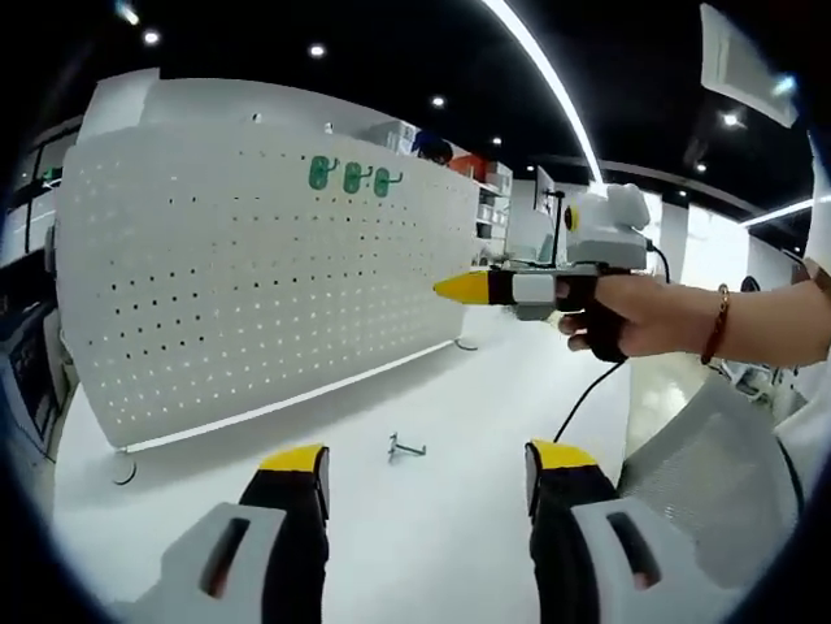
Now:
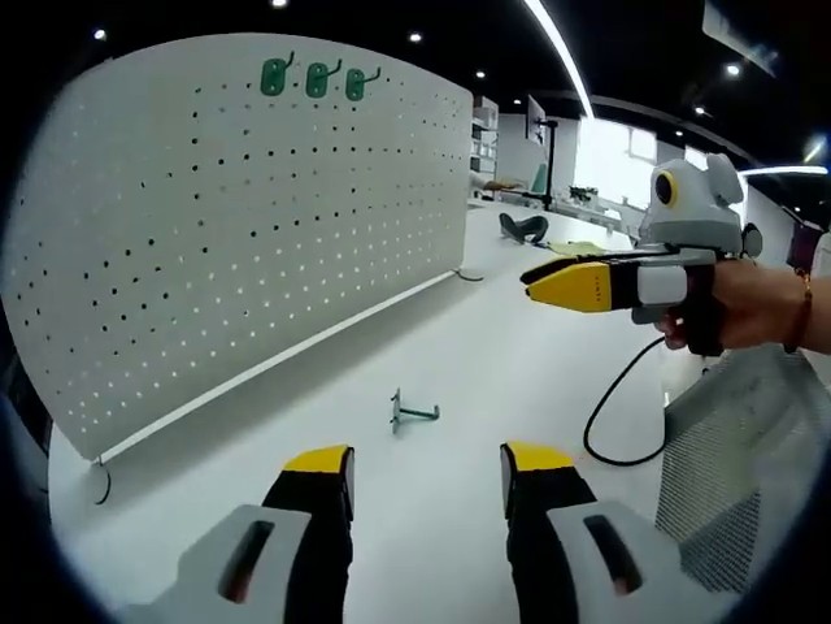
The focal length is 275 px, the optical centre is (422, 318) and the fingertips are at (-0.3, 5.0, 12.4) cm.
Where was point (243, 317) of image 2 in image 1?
[259, 348]
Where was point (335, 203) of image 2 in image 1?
[353, 277]
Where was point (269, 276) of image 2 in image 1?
[284, 319]
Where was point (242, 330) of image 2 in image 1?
[257, 360]
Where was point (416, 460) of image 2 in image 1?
[405, 483]
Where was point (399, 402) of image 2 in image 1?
[396, 440]
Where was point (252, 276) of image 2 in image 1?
[270, 317]
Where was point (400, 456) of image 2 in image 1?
[393, 483]
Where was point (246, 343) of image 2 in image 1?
[259, 370]
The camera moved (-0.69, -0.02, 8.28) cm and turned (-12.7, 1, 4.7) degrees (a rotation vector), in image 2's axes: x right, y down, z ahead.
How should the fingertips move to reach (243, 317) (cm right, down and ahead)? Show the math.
Same point in image 1: (259, 348)
Lens distortion: too large to triangulate
Depth ~ 24.2 cm
Right of the camera ~ -18.6 cm
Down from the camera ~ 0.0 cm
From the fingertips = (right, down, depth) - fingertips = (-18.6, 0.0, 24.2) - (-0.3, 5.0, 12.4) = (-18.3, -5.0, 11.8) cm
Between the fingers? no
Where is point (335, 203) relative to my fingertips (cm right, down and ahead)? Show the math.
Same point in image 1: (353, 277)
Lens distortion: too large to triangulate
Depth ~ 28.3 cm
Right of the camera ~ -9.9 cm
Down from the camera ~ -13.1 cm
From the fingertips = (right, down, depth) - fingertips = (-9.9, -13.1, 28.3) - (-0.3, 5.0, 12.4) = (-9.6, -18.1, 15.9) cm
Between the fingers? no
